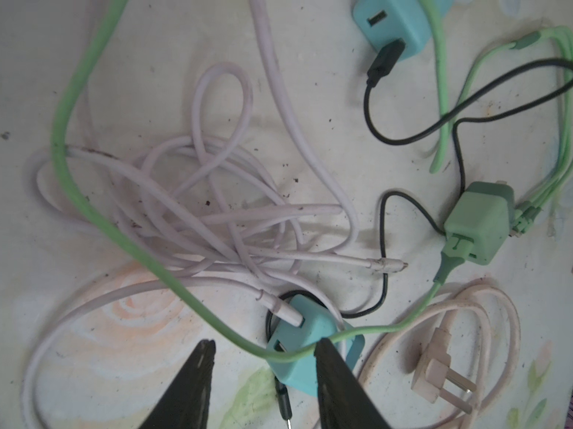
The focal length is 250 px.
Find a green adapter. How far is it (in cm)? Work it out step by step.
Location: (480, 220)
Edges: (444, 227), (506, 238)
Size in pixels = sqrt((506 - 444)**2 + (238 - 227)**2) = 63 px
Physical size ~ 4.5 cm
Depth = focal length * physical size / size in pixels = 250 * 4.5 / 63 = 17.9 cm
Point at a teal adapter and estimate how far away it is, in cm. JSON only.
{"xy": [389, 20], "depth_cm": 13.1}
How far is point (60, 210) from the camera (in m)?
0.103
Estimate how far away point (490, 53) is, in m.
0.190
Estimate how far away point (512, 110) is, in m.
0.213
